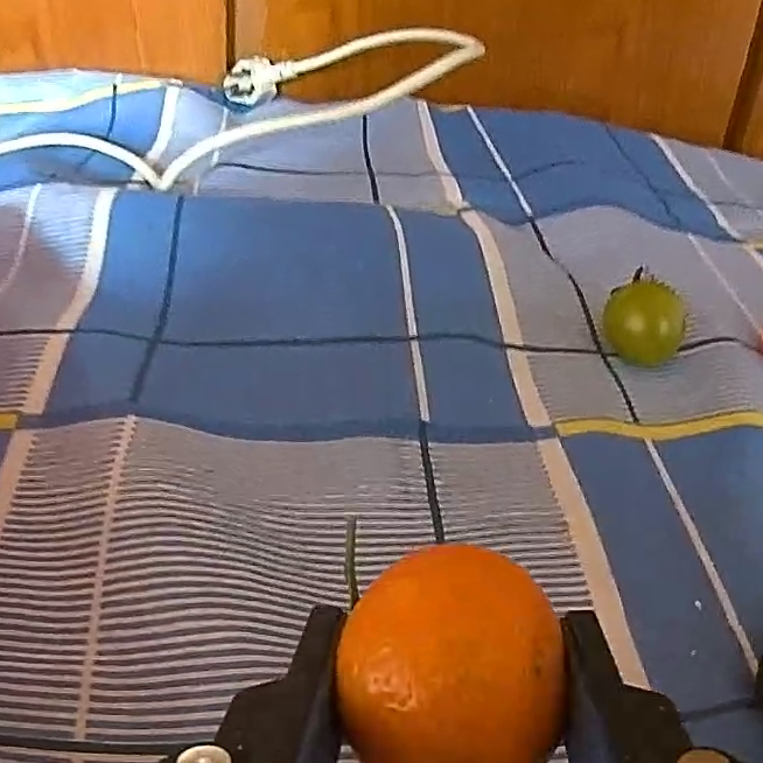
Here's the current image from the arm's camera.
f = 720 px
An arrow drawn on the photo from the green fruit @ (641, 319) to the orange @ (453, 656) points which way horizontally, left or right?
left
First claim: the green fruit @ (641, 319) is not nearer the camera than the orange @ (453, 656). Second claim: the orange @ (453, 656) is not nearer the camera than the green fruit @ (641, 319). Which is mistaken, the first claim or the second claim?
the second claim
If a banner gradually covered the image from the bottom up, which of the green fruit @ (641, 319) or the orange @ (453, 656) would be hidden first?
the orange
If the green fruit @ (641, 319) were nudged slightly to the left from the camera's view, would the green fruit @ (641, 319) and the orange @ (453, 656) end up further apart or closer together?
closer together
